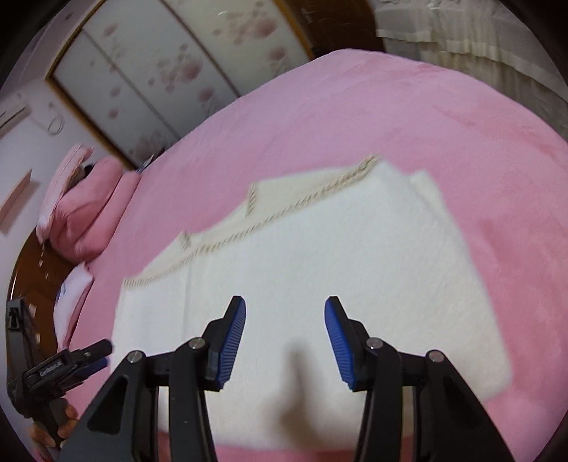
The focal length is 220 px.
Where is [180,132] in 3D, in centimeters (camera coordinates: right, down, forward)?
(-99.7, -106.8, 170.8)

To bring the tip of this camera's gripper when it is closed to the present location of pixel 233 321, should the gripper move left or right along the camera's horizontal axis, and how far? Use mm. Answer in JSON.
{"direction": "left", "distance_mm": 27}

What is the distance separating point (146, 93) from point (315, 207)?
2074mm

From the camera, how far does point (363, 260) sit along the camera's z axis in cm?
22.3

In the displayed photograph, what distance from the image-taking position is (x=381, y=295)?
194mm

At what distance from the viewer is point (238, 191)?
42.8 centimetres

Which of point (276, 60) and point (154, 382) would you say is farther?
point (276, 60)

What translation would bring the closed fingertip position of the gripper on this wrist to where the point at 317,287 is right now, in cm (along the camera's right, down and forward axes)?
(3.4, 1.0, 10.4)

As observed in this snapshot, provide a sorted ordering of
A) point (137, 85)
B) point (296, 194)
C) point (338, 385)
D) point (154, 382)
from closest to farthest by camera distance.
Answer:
point (154, 382), point (338, 385), point (296, 194), point (137, 85)

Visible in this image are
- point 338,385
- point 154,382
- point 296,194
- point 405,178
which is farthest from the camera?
point 296,194

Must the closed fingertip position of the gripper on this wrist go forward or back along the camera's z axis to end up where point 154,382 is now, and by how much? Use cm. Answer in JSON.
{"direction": "back", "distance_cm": 6.6}

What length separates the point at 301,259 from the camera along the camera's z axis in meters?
0.26

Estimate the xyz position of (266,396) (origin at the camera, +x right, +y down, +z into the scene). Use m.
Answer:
(-0.020, 0.158, 0.186)

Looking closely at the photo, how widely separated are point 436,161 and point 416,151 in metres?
0.04

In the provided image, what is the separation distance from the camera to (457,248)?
0.17 m

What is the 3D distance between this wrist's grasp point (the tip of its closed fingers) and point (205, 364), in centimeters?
6.6

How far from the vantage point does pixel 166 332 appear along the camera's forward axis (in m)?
0.30

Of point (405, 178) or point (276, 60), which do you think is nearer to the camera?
point (405, 178)

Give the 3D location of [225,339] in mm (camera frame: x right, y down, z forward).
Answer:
(-26, 41, 86)

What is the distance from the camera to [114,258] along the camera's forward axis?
2.203 ft

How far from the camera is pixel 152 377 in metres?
0.06

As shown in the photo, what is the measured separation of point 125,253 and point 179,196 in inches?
11.58

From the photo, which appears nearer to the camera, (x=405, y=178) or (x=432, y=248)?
(x=432, y=248)

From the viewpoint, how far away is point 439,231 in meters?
0.19

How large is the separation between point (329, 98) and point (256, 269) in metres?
0.52

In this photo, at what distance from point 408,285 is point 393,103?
413 mm

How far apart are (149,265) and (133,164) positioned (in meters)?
2.14
